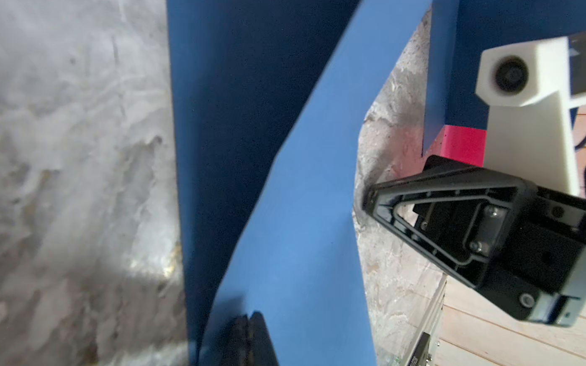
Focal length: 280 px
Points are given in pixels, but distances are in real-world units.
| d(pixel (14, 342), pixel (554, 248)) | 223 millimeters. |
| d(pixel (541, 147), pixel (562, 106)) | 22 millimeters. |
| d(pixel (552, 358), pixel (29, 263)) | 828 millimeters. |
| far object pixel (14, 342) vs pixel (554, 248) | Pixel (554, 248). |
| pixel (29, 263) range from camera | 45 millimeters. |
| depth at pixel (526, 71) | 168 millimeters. |
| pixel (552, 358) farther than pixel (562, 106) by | 456 millimeters. |
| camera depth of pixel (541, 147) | 179 millimeters. |
